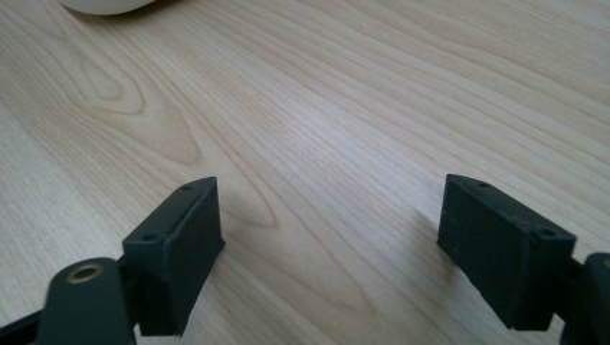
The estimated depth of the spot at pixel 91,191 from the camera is 11 cm.
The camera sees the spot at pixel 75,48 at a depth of 15 cm.
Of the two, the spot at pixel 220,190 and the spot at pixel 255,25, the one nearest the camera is the spot at pixel 220,190.
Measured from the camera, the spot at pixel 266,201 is 11 cm away.
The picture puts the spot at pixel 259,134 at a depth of 12 cm.
